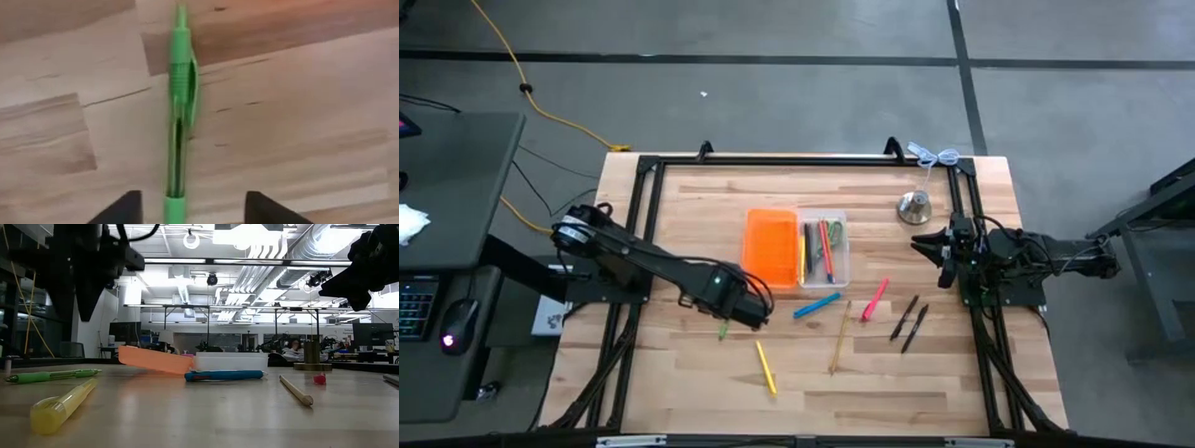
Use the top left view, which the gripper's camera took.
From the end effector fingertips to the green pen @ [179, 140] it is 80 mm.
